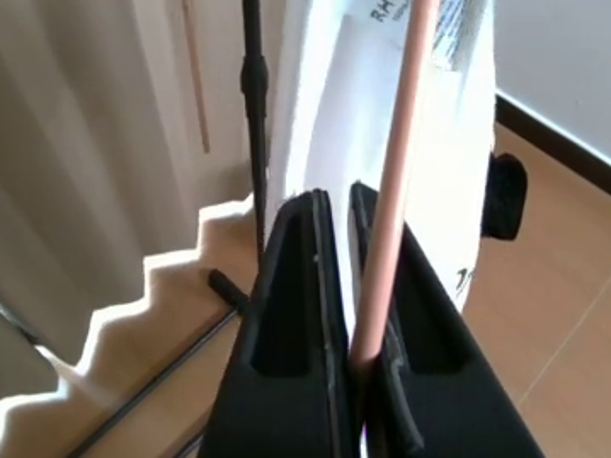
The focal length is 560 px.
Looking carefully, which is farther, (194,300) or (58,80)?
(194,300)

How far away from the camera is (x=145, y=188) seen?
1168 mm

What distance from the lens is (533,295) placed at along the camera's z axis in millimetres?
1440

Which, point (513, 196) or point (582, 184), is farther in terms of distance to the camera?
point (582, 184)

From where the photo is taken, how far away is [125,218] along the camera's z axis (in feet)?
3.960

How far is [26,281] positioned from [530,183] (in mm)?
1370

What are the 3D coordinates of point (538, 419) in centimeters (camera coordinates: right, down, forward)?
(52.8, 43.3, 125.8)

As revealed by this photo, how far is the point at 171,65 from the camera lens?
0.947 m

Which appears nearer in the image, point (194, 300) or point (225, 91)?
point (225, 91)

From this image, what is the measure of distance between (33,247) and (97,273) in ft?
0.689

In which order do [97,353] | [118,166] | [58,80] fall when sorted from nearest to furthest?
[58,80] < [118,166] < [97,353]

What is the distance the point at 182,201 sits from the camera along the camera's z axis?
1260 millimetres

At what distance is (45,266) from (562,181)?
1.426 meters

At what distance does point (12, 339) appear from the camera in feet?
3.549

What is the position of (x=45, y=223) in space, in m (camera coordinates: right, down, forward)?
(-0.485, -0.010, 1.019)

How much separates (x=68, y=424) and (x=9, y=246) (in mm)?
487

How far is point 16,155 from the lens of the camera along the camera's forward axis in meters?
0.868

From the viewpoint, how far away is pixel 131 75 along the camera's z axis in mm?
909

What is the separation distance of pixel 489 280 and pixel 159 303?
2.812 ft

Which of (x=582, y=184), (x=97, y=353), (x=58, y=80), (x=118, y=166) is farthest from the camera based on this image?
(x=582, y=184)

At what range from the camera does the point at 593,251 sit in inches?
60.01

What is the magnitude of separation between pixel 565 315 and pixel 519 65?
0.729m

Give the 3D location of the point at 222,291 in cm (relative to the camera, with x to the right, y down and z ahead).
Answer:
(-21.2, 15.9, 139.6)
